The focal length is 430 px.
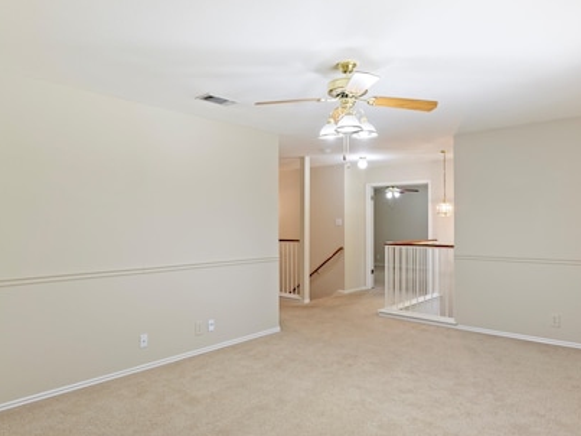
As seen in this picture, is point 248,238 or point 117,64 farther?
point 248,238

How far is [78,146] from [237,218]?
5.88 feet

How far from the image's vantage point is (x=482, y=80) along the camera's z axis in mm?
3213

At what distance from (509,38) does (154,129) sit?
2934mm

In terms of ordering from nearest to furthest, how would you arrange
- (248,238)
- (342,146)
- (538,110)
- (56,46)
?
(56,46), (538,110), (248,238), (342,146)

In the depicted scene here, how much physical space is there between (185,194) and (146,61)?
157 cm

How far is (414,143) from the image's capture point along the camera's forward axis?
5824mm

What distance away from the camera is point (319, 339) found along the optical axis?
4727 mm

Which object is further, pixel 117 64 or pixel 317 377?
pixel 317 377

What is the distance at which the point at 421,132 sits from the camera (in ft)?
16.7

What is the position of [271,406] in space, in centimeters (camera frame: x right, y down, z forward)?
(-13, 133, 302)

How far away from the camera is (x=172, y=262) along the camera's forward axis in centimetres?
410

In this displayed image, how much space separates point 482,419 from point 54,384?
3.10m

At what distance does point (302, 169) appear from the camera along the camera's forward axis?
6.87 metres

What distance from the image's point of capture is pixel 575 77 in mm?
3151

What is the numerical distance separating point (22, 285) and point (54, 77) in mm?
1534

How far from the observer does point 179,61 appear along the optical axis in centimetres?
286

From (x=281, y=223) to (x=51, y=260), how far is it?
18.2 feet

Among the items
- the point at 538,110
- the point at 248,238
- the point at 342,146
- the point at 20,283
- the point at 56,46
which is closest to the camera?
the point at 56,46

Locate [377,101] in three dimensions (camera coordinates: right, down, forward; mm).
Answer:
(593, -794, 2927)

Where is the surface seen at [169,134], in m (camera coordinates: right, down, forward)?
(-1.14, -0.78, 4.08)

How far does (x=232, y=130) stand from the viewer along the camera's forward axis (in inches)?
184

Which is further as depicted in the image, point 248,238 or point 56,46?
point 248,238
